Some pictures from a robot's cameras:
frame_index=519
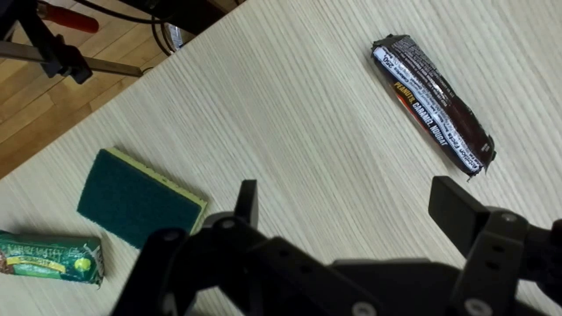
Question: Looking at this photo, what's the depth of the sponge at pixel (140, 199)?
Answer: 29.3 centimetres.

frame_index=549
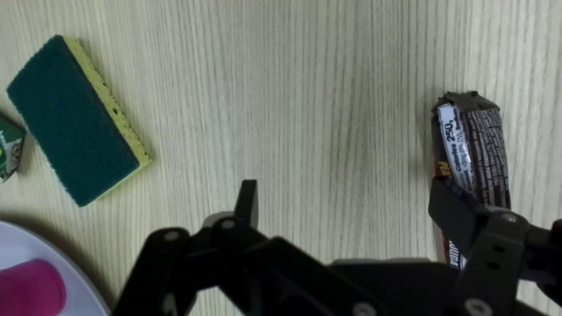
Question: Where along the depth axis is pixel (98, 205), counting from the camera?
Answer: 26.2 centimetres.

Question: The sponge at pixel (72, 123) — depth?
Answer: 23.2 centimetres.

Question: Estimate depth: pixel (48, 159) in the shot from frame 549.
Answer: 24.5 centimetres.

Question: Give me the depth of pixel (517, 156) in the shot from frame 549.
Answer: 17.2 centimetres.

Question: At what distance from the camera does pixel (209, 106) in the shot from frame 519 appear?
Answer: 28.9 centimetres.

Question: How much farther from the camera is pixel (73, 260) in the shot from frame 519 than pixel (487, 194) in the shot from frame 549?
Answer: 16.2 centimetres.

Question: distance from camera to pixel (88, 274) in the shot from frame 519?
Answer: 31.6 centimetres.

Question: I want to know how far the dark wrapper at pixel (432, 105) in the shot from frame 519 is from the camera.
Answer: 23.0 centimetres.

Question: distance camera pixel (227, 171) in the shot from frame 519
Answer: 29.6 centimetres.

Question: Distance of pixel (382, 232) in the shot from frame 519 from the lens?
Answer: 27.9 centimetres.

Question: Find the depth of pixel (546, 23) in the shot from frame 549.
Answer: 16.0 centimetres.

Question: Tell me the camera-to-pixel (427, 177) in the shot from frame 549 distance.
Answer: 18.7 centimetres.

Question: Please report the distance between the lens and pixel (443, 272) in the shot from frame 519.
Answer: 9.4 centimetres.

